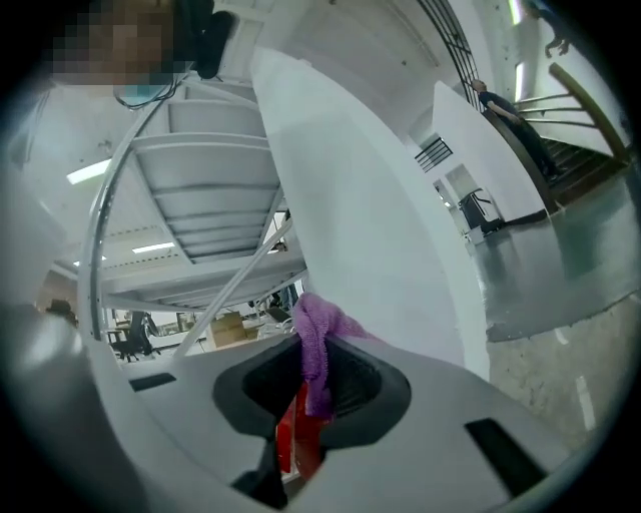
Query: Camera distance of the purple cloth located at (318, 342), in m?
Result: Roughly 0.095 meters.
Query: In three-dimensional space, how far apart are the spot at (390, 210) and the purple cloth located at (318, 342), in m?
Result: Roughly 0.129 meters.
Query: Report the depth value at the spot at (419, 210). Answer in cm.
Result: Roughly 11.2 centimeters.
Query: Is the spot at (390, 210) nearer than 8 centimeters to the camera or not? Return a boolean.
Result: False
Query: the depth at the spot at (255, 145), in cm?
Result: Roughly 41.9 centimeters.
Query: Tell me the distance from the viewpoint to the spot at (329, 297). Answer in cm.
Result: Roughly 23.8 centimeters.
